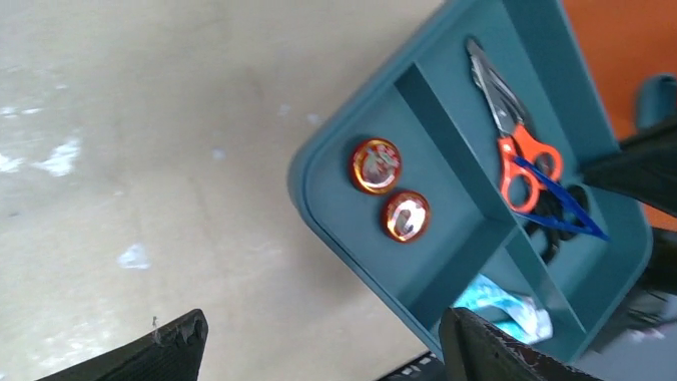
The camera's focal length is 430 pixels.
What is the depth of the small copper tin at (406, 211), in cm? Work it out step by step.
Real size ≈ 2.5 cm
Opposite edges: (406, 191), (406, 242)
Size in the image = 242 − 191 = 51 px
Distance = focal length × real size ÷ size in the image = 430 × 2.5 ÷ 51 = 21.1 cm
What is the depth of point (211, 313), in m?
0.303
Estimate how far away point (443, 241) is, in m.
0.227
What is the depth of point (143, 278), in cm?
27.8
